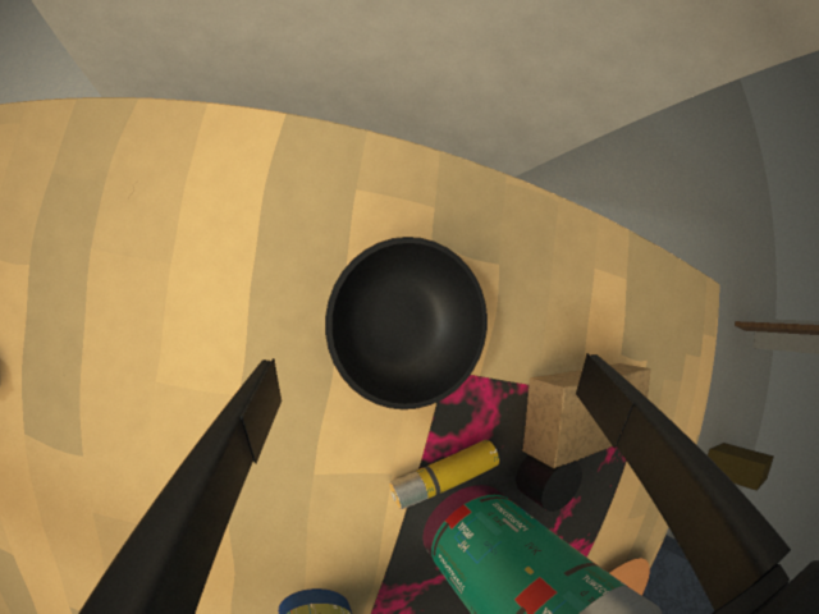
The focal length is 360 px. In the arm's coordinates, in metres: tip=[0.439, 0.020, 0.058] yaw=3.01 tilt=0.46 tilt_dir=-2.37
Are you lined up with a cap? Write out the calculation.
Cap: at (548, 482)
Where the gripper would land: (379, 352)
Error right in the picture ≈ 0.103 m
Error up in the picture ≈ -0.088 m
Picture right, in the arm's axes = (cos(yaw), sin(yaw)) = (cos(3.01), sin(3.01)) = (-0.991, 0.131)
Picture up, in the arm's axes = (-sin(yaw), cos(yaw)) = (-0.131, -0.991)
Move = error right × picture right + error up × picture up = 0.103 × (-0.991, 0.131) + (-0.088) × (-0.131, -0.991) = (-0.091, 0.101) m
Goal = tip + move = (0.439, 0.020) + (-0.091, 0.101) = (0.348, 0.121) m
Length of the move = √((-0.091)² + 0.101²) = 0.136 m
Lined up (within 0.02 m)? 0.136 ≥ 0.02, so no
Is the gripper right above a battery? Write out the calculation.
Battery: at (443, 475)
Where the gripper would land: (379, 352)
Error right in the picture ≈ 0.034 m
Error up in the picture ≈ -0.071 m
Picture right, in the arm's axes = (cos(yaw), sin(yaw)) = (cos(3.01), sin(3.01)) = (-0.991, 0.131)
Picture up, in the arm's axes = (-sin(yaw), cos(yaw)) = (-0.131, -0.991)
Move = error right × picture right + error up × picture up = 0.034 × (-0.991, 0.131) + (-0.071) × (-0.131, -0.991) = (-0.024, 0.075) m
Goal = tip + move = (0.439, 0.020) + (-0.024, 0.075) = (0.415, 0.095) m
Length of the move = √((-0.024)² + 0.075²) = 0.079 m
Lined up (within 0.02 m)? 0.079 ≥ 0.02, so no
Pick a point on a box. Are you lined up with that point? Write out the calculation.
Box: at (566, 418)
Where the gripper would land: (379, 352)
Error right in the picture ≈ 0.108 m
Error up in the picture ≈ -0.044 m
Picture right, in the arm's axes = (cos(yaw), sin(yaw)) = (cos(3.01), sin(3.01)) = (-0.991, 0.131)
Picture up, in the arm's axes = (-sin(yaw), cos(yaw)) = (-0.131, -0.991)
Move = error right × picture right + error up × picture up = 0.108 × (-0.991, 0.131) + (-0.044) × (-0.131, -0.991) = (-0.101, 0.058) m
Goal = tip + move = (0.439, 0.020) + (-0.101, 0.058) = (0.338, 0.078) m
Length of the move = √((-0.101)² + 0.058²) = 0.116 m
Lined up (within 0.02 m)? 0.116 ≥ 0.02, so no
